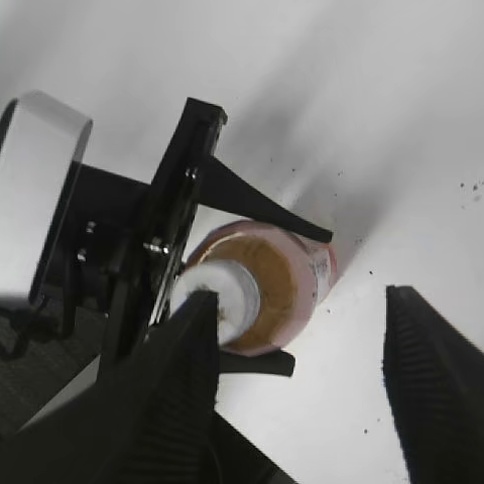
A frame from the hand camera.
[request] Give me the side offset to the cap @ (229, 287), measured from the fingertips. Measure in centimeters.
[reply] left: 2.5
[request] Determine if the end effector, advanced 3cm along its pointing direction, would still be short of the cap @ (229, 287).
[reply] yes
